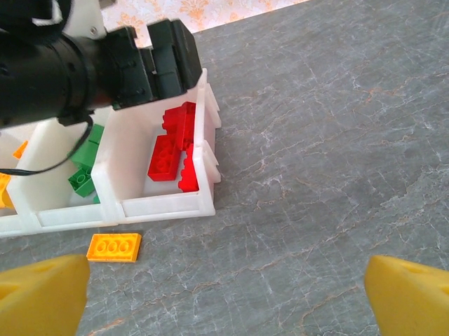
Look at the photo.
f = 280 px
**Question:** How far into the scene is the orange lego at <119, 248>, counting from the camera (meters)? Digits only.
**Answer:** 0.321

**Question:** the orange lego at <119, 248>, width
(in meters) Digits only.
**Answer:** 0.033

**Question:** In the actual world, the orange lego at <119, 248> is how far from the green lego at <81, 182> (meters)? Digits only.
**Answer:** 0.119

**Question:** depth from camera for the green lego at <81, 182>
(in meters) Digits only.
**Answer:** 0.377

